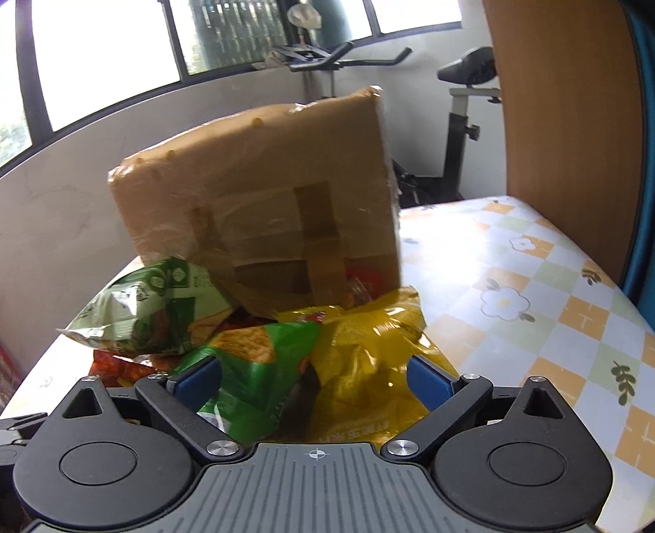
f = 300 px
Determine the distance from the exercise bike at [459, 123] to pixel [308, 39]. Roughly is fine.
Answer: 1.23 m.
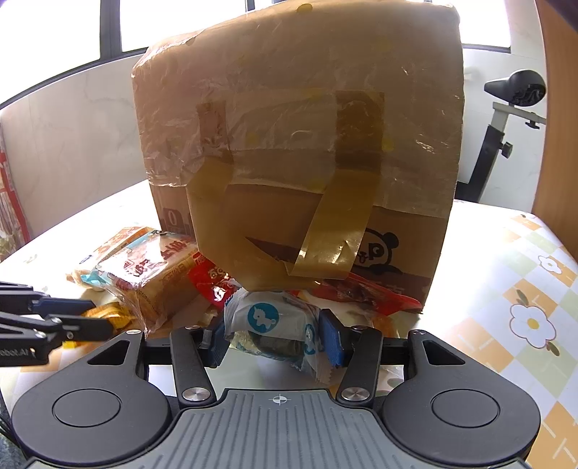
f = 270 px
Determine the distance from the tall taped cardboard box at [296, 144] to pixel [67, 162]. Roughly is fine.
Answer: 1.26 m.
